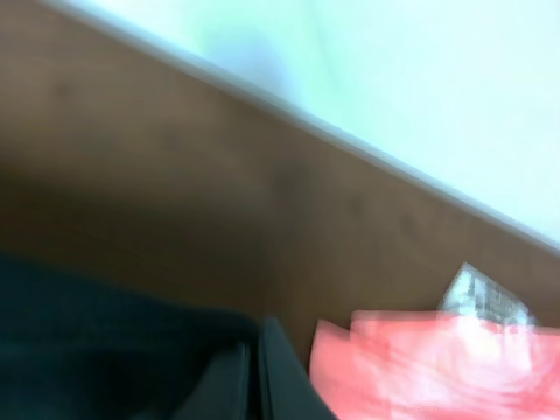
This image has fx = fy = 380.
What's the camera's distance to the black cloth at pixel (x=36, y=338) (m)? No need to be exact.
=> I'd estimate 0.26 m.
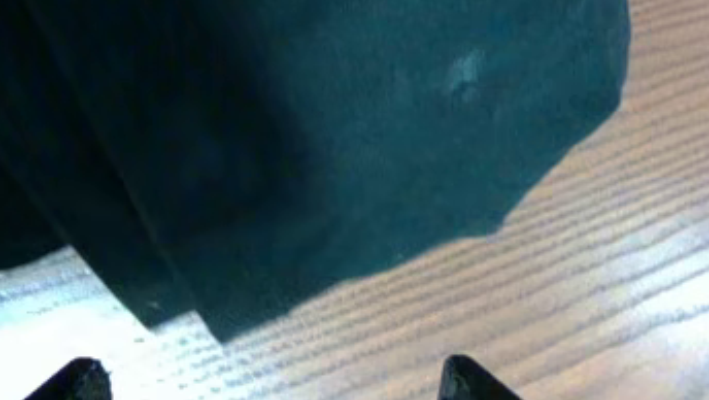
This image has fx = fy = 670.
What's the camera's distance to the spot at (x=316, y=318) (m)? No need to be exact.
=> I'd estimate 0.16 m.
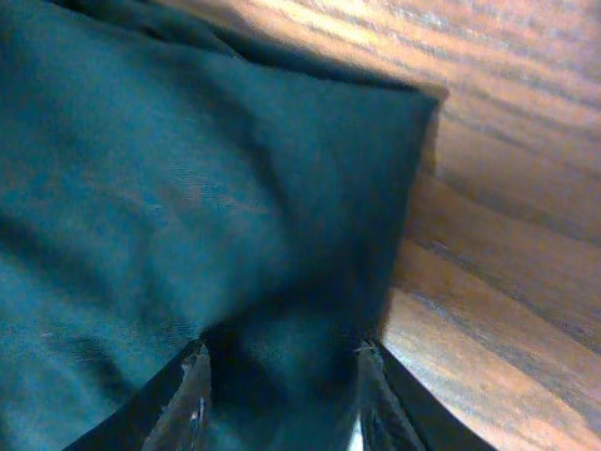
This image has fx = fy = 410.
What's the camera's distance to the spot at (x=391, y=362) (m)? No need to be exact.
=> I'd estimate 0.08 m.
